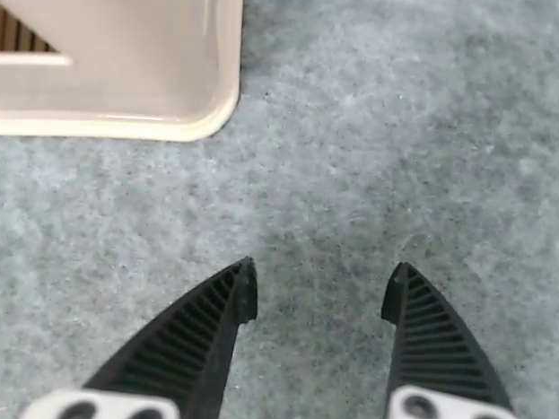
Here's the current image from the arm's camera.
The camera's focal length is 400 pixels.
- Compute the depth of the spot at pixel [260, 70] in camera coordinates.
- Approximately 5.6 in.
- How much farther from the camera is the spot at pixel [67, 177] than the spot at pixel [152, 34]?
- Roughly 2.1 in.
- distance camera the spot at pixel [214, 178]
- It's about 5.5 in away.
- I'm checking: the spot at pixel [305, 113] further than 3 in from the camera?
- yes
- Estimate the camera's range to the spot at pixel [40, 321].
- 5.4 in.
